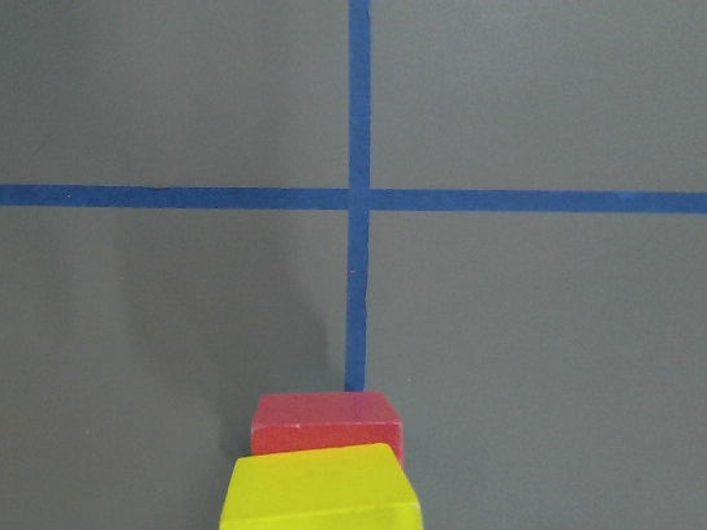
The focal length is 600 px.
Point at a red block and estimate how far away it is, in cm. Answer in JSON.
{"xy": [292, 422], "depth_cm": 20.7}
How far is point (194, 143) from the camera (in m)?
0.28
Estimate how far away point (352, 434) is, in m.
0.21
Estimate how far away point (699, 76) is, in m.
0.28
